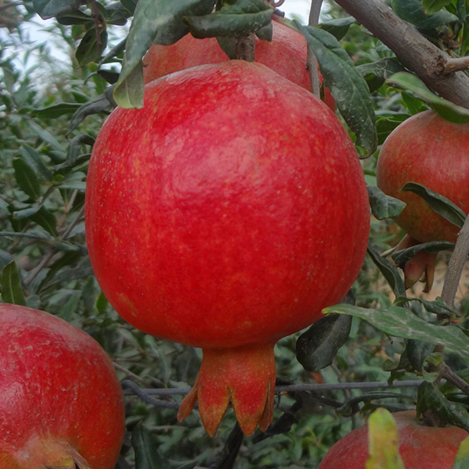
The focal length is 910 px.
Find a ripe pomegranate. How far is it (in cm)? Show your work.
Position in the image: (226, 223)
Edge pixels: (220, 63), (245, 432)
Apparent span = sqrt((245 - 220)**2 + (432 - 63)**2) = 370 px
Physical span ~ 11.0 cm
Depth = focal length * physical span / apparent span = 910 * 11.0 / 370 = 27.1 cm
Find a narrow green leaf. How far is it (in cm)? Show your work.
Position in the image: (344, 85)
Edge pixels: (296, 21), (375, 148)
Apparent span = sqrt((375 - 296)**2 + (148 - 21)**2) = 150 px
Physical span ~ 5.0 cm
Depth = focal length * physical span / apparent span = 910 * 5.0 / 150 = 30.3 cm
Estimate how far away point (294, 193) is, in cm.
26.4
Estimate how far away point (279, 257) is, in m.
0.264
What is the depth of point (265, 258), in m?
0.263
